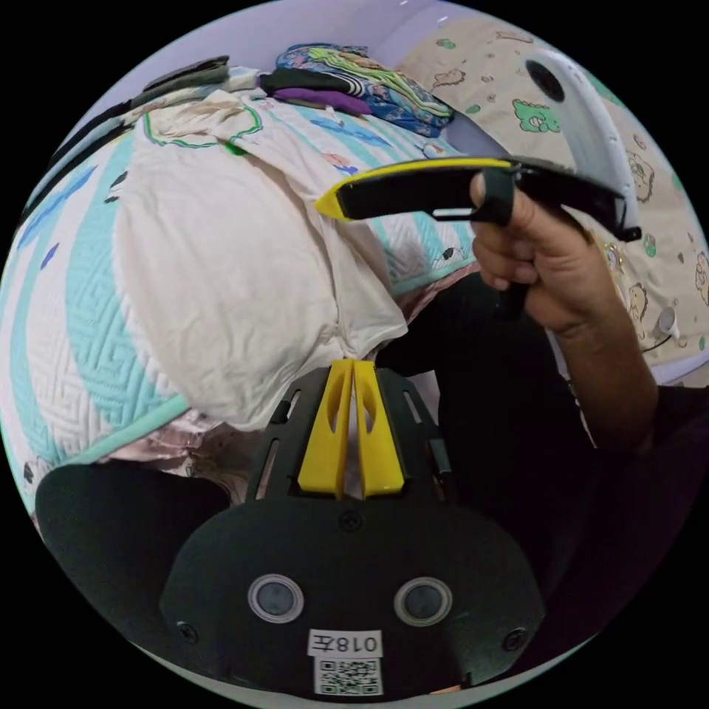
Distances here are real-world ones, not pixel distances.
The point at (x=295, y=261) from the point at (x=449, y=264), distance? approximately 37.9 cm
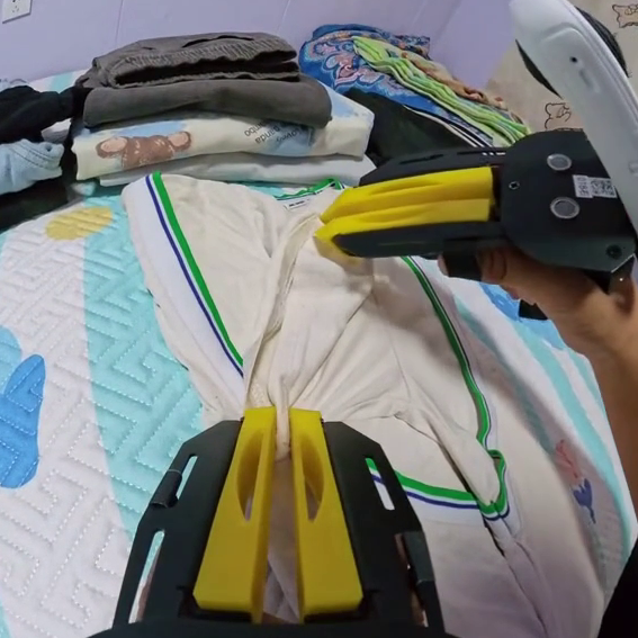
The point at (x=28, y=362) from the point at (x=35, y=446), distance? approximately 7.6 cm
